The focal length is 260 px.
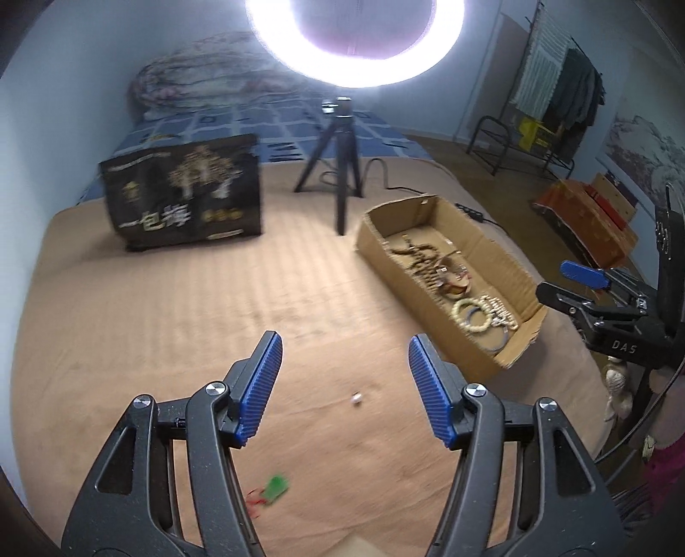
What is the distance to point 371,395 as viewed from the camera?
24.4cm

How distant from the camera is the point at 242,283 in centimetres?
30.6

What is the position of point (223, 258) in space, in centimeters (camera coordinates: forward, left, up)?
(32.6, 16.1, 1.6)

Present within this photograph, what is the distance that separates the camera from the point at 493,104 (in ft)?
5.431

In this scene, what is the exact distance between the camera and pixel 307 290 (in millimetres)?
316

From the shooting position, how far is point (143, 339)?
229mm

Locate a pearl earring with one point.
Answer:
(356, 399)

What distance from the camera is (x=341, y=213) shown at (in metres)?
0.390

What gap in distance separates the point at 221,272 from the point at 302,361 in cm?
15.3

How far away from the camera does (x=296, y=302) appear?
0.303m

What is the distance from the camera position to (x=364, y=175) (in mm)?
527

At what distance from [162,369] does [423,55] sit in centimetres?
48.3

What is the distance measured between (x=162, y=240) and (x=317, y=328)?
0.251 m

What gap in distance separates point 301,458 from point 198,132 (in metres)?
0.819

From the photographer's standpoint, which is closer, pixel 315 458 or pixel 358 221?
pixel 315 458

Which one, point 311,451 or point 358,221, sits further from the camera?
point 358,221

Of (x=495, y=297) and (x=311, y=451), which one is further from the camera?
(x=495, y=297)

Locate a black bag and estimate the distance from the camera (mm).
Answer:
(184,193), 285 mm

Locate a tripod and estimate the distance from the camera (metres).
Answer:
(342,180), 0.367 metres

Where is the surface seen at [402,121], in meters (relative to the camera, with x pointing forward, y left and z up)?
(1.649, -0.422, 1.072)
